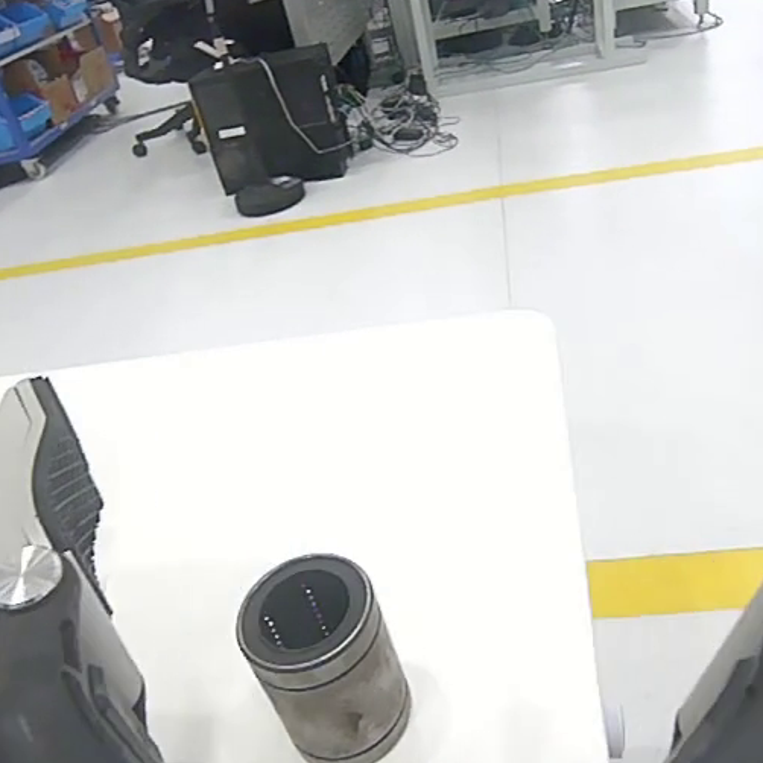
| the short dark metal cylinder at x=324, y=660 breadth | 0.046 m |
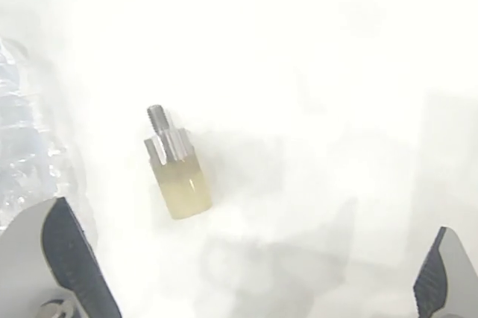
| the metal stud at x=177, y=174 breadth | 0.025 m |
